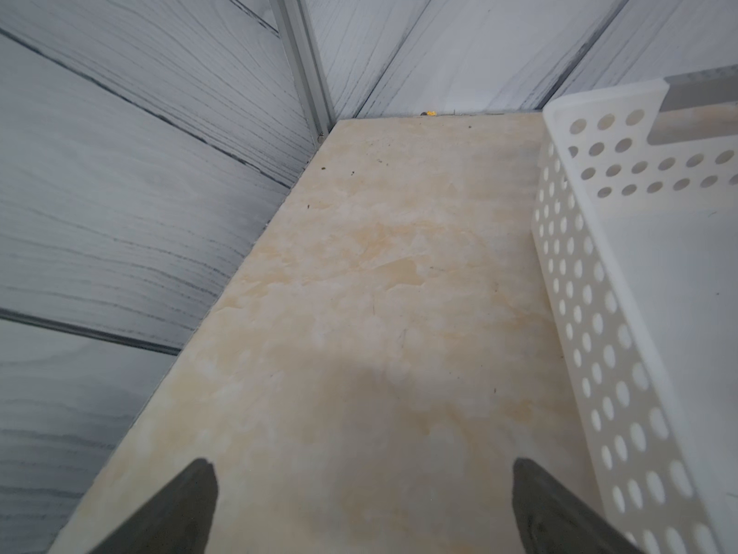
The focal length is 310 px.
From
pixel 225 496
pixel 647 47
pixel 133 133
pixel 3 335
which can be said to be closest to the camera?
pixel 225 496

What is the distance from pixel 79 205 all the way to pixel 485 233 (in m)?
0.303

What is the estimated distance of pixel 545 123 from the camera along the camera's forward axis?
0.189m

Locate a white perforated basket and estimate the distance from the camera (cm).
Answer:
(594,336), 13.9 cm

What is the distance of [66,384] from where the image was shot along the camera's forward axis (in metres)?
0.207

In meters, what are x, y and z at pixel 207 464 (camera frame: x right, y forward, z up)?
(-0.047, 0.085, -0.051)

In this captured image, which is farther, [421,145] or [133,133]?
[421,145]

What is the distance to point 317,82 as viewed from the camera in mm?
372

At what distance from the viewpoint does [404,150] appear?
1.118 feet

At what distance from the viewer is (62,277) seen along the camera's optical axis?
8.15 inches

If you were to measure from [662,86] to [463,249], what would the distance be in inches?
5.12

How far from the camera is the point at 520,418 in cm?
16.4

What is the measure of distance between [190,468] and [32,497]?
0.737 feet

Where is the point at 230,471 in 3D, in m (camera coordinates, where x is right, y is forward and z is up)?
(-0.078, 0.166, -0.103)

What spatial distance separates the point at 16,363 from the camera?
7.35 inches

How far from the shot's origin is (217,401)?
0.634ft

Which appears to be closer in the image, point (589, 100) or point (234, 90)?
point (589, 100)

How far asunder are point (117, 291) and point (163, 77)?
6.90 inches
